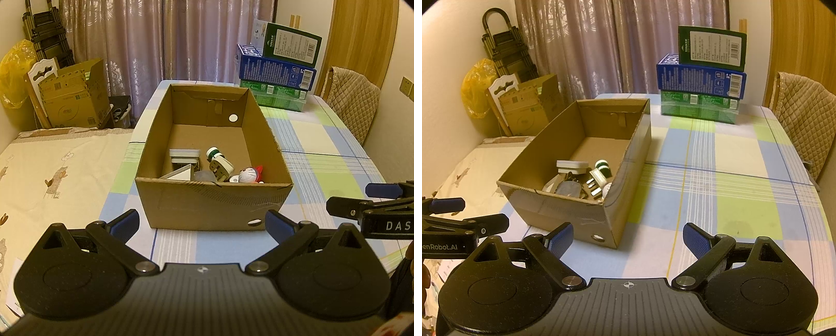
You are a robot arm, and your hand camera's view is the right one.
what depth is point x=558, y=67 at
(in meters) 1.575 meters
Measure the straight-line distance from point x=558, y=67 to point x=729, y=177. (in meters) 1.838 meters
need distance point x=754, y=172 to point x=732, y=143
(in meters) 0.123 meters
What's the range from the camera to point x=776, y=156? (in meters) 0.442 meters
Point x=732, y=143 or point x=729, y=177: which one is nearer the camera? Point x=729, y=177
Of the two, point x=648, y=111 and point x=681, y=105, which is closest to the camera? Point x=648, y=111
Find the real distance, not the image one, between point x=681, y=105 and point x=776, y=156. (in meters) 0.344 meters
